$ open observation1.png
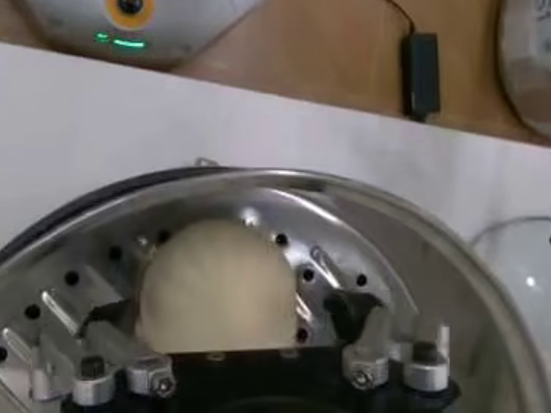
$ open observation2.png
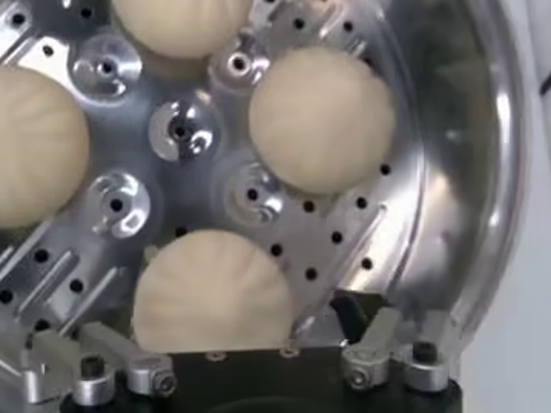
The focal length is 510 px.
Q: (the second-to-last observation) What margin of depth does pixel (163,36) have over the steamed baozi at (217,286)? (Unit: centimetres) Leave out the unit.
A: 70.8
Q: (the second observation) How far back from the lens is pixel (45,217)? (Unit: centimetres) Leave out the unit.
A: 21.8
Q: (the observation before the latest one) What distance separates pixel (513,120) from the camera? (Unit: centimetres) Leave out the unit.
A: 149.5
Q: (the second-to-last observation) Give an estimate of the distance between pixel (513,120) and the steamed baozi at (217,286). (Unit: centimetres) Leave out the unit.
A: 148.3
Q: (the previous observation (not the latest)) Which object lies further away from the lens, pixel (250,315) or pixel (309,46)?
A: pixel (309,46)
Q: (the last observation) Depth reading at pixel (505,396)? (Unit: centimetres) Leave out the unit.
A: 48.1
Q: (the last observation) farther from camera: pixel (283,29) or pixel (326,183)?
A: pixel (283,29)
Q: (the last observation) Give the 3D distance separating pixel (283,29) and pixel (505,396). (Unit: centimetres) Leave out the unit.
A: 38.6
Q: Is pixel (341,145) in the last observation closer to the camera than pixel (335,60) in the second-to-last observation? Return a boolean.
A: True
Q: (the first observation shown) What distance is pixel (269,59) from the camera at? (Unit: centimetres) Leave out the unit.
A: 117.1
